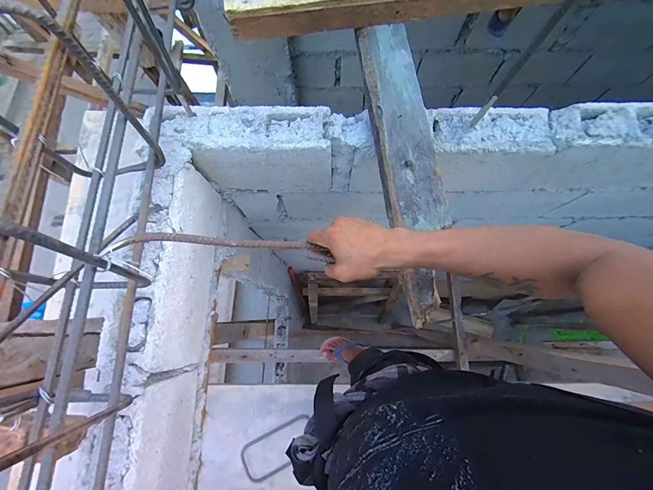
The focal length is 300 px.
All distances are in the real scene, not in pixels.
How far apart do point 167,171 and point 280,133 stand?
22.6 centimetres

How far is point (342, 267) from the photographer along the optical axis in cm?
35.3

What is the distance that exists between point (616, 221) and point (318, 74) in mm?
1469

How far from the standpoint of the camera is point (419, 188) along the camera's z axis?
0.493 meters

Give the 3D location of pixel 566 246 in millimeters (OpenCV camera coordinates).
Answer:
(242, 2, 297)

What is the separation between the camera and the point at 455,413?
22.8cm

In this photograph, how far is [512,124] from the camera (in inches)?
23.11

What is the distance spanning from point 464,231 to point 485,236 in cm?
2.2

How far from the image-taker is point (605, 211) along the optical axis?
918mm

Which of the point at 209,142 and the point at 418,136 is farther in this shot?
the point at 209,142

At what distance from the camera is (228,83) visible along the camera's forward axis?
4.960 ft

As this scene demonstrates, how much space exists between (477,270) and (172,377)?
1.844 feet

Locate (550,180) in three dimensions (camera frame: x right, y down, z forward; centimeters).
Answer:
(54.6, -15.8, 72.0)

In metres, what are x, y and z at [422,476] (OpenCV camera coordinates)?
(0.069, 0.167, 0.213)

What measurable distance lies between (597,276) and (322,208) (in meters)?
0.727

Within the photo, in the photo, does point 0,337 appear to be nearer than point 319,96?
Yes

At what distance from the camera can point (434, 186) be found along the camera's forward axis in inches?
19.42

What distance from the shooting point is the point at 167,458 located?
1.740ft

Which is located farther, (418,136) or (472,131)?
(472,131)

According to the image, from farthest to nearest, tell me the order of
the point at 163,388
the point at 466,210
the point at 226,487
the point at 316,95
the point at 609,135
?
the point at 316,95, the point at 226,487, the point at 466,210, the point at 609,135, the point at 163,388

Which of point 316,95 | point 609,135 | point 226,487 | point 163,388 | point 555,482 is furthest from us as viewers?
point 316,95

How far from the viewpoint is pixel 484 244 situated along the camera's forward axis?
0.321m

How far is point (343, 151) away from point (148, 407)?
573 mm
